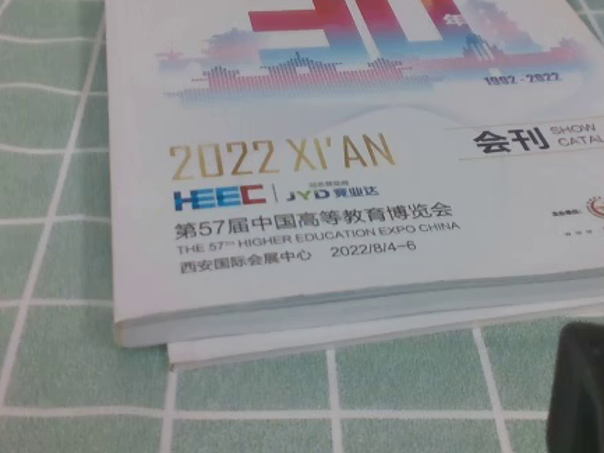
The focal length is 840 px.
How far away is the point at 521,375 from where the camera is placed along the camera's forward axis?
10.9cm

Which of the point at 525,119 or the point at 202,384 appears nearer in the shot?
the point at 202,384

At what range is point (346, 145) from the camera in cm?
31.7

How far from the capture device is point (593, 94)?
35.0cm

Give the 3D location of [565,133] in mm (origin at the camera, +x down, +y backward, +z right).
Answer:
(-36, -329, 102)

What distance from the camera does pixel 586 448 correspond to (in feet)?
0.266

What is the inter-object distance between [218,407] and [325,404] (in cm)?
3.2

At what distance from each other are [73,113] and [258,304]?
142mm

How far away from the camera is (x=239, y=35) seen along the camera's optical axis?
37.0 centimetres

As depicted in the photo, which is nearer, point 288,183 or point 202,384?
point 202,384

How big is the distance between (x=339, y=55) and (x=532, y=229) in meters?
0.122

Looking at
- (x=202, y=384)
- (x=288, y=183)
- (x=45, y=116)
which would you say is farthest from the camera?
(x=45, y=116)

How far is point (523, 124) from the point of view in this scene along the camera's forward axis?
1.091 feet

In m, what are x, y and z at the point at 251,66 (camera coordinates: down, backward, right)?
(-0.067, -0.353, -0.021)

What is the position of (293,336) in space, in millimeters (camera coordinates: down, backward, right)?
(35, -267, -3)

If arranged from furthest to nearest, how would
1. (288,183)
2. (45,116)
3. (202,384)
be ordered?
(45,116) > (288,183) > (202,384)

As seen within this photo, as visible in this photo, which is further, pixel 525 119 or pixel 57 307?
pixel 525 119

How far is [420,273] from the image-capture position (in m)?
0.271

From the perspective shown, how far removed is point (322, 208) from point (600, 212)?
0.319 ft

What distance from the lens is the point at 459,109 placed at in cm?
33.7

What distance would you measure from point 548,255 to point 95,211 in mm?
160

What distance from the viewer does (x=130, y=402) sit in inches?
9.82

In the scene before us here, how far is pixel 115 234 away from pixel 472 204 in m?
0.123
